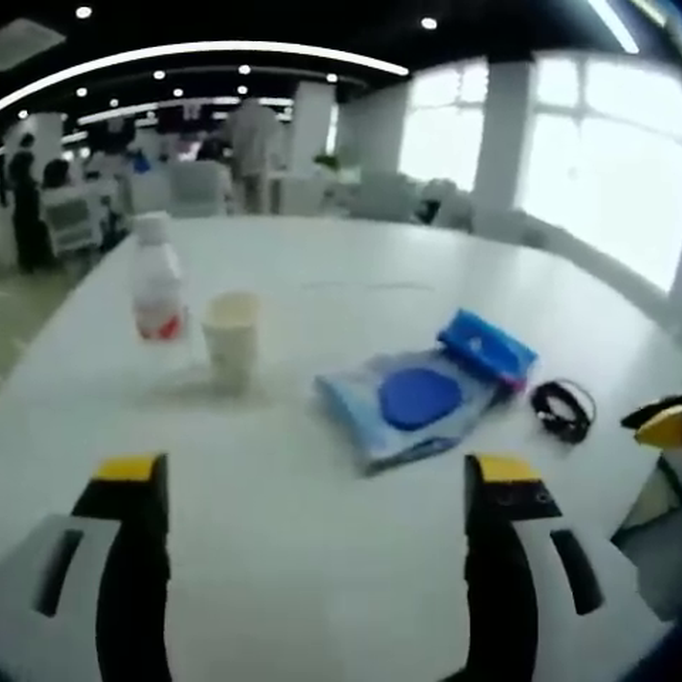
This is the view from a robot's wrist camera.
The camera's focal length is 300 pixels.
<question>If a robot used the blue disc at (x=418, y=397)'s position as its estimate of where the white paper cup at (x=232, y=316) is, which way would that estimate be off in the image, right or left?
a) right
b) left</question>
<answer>a</answer>
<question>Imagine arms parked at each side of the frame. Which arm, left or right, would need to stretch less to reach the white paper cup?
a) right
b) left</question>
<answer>b</answer>
